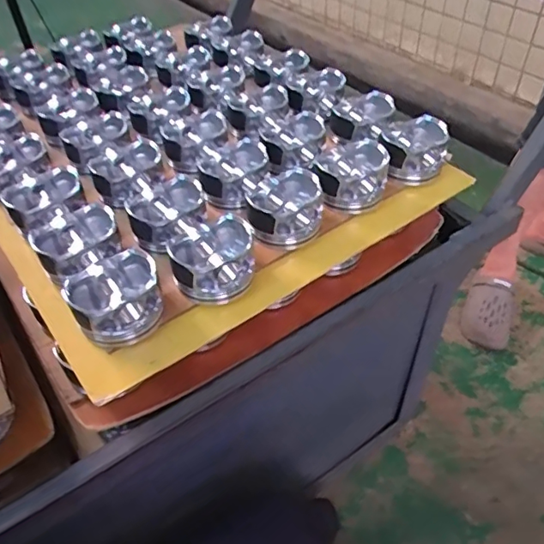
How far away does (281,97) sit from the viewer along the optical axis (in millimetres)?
694

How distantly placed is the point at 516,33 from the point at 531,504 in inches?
63.04

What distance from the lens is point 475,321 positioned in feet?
4.404

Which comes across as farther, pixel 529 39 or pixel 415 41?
pixel 415 41

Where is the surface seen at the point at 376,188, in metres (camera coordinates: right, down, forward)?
(0.116, -0.093, 0.587)

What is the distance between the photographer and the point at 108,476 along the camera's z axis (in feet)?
1.517

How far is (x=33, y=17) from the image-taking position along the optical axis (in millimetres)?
2260

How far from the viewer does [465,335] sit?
4.418 ft

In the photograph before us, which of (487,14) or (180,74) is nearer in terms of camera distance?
(180,74)

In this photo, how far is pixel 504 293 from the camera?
1344 millimetres

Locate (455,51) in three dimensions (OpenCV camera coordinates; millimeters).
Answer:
(740, -893, 2129)

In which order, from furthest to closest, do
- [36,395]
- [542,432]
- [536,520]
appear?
[542,432], [536,520], [36,395]

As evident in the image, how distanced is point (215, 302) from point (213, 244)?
0.060m

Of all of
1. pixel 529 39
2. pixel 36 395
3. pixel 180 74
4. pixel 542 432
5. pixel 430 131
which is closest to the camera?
pixel 36 395

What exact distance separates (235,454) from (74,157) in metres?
0.400

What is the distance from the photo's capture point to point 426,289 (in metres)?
0.665

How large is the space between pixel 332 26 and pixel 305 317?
89.53 inches

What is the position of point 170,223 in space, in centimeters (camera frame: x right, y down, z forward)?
(-10.2, -4.9, 53.1)

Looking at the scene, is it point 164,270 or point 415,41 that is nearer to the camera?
point 164,270

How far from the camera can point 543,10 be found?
1.773m

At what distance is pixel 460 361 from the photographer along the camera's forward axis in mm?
1316

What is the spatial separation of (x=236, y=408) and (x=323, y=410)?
0.693ft

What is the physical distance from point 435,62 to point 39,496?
227.8 centimetres
